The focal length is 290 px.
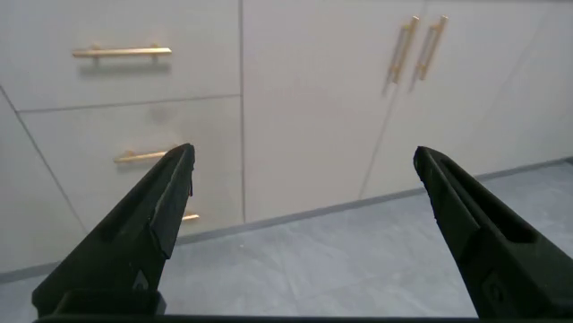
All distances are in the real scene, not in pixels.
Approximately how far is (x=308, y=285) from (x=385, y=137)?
528 millimetres

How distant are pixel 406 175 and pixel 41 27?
1.125 meters

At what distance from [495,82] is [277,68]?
2.483 feet

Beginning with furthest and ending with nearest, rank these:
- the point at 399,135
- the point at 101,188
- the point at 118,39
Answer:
the point at 399,135
the point at 101,188
the point at 118,39

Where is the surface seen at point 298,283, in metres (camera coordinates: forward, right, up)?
(0.913, 0.046, -0.383)

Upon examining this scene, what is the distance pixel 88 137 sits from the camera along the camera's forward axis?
601 millimetres

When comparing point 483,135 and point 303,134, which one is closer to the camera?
point 303,134

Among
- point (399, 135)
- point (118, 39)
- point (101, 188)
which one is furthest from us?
point (399, 135)

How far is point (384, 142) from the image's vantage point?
946mm

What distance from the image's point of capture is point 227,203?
2.926ft

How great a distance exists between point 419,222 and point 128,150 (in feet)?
3.376

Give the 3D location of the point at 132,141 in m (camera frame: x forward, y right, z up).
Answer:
(0.641, -0.333, 0.044)

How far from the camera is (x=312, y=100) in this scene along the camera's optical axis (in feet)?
2.446

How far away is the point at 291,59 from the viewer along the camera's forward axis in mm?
649

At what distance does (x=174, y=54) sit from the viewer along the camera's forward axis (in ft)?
1.817

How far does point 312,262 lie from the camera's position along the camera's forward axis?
966 mm

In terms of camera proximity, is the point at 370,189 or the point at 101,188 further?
the point at 370,189

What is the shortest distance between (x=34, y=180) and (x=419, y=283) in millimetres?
1095

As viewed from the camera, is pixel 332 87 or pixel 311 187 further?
pixel 311 187

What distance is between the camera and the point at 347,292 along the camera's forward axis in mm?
909

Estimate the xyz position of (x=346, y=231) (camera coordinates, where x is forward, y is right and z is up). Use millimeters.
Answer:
(1063, 226, -255)

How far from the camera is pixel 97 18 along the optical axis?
475mm

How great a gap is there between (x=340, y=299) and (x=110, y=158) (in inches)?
29.47
